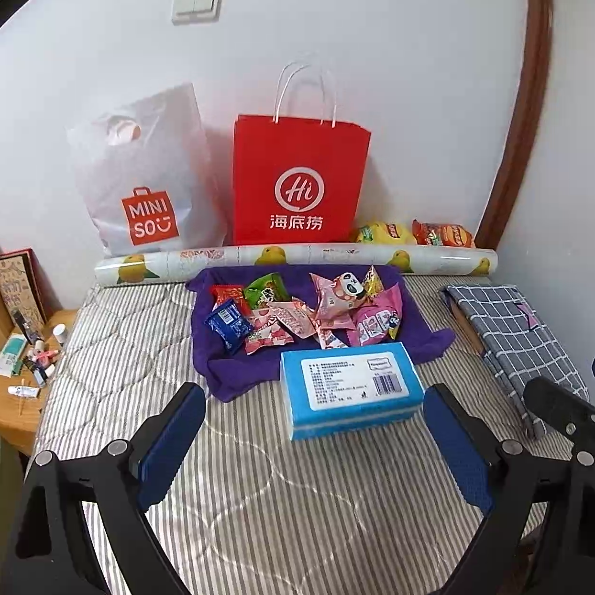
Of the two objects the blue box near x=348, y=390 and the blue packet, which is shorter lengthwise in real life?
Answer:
The blue packet
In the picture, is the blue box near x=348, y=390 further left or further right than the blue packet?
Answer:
Right
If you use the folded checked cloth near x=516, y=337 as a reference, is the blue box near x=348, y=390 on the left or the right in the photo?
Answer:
Left
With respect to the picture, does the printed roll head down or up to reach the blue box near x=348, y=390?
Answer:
Down
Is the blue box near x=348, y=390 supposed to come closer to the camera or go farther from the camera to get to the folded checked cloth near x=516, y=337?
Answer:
Farther
